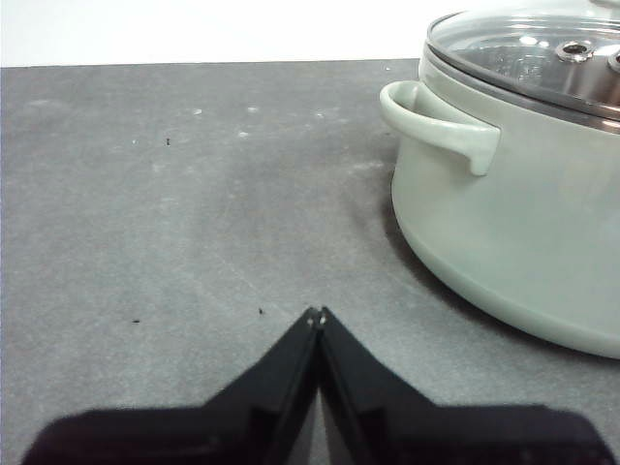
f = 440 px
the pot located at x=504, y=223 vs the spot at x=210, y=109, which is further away The spot at x=210, y=109
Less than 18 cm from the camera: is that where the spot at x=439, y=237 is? No
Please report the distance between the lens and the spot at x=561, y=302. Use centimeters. 21.5 cm
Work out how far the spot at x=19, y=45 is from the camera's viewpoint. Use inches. 25.2 in
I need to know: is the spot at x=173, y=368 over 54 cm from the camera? No
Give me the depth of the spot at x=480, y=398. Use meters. 0.226 m
